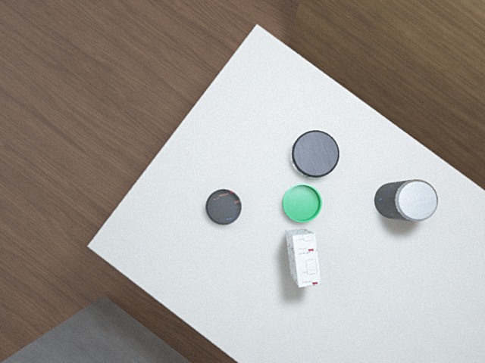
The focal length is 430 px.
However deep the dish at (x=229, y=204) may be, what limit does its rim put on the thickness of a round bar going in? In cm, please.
6.1 cm
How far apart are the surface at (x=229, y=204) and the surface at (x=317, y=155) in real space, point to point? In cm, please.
18.3 cm
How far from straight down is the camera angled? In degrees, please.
3 degrees
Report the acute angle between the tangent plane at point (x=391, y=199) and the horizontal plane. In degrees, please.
90 degrees
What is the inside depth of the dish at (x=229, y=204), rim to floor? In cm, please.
1.8 cm
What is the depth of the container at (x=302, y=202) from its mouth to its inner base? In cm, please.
2.5 cm
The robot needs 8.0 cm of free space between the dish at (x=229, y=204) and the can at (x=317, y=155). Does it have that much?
yes
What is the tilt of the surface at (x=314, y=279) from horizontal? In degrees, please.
0 degrees
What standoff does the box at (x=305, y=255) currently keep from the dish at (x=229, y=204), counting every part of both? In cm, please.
8.8 cm
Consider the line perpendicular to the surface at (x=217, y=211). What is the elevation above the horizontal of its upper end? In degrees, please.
90 degrees
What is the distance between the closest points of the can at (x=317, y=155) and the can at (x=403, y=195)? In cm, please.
8.9 cm
